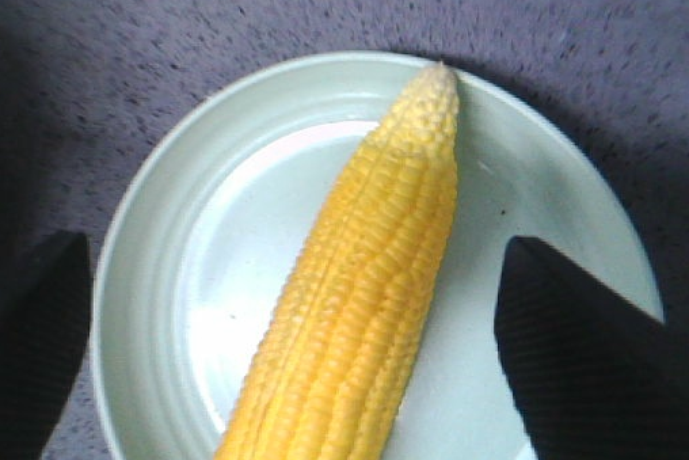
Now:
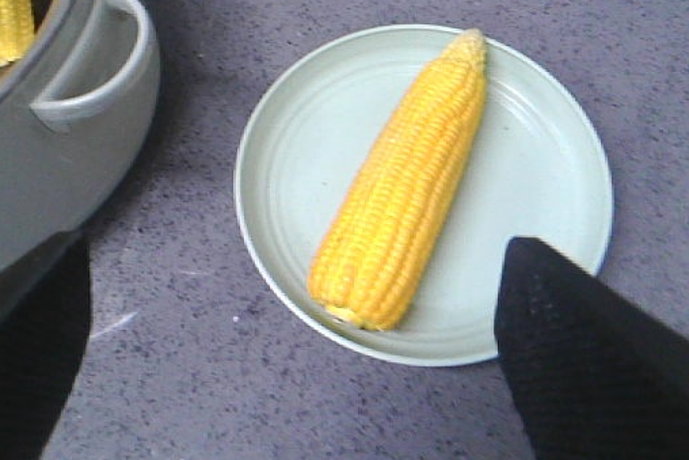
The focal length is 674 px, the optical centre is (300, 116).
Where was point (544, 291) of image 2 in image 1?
on the gripper
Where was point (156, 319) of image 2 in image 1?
out of view
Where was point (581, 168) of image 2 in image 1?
hidden
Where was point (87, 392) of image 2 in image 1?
out of view
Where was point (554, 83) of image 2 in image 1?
[578, 163]
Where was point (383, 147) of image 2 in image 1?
[285, 325]
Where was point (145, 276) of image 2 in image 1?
hidden
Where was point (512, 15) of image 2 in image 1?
out of view
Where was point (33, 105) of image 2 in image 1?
out of view
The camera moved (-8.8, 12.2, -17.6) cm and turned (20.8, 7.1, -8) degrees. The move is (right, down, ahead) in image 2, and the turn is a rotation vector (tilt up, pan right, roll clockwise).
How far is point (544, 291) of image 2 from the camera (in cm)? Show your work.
In image 1: it moves with the camera, so can't triangulate
Estimated depth ≈ 10.3 cm
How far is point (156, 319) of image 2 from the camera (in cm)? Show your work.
In image 1: out of view, so can't triangulate
Estimated depth ≈ 36.7 cm
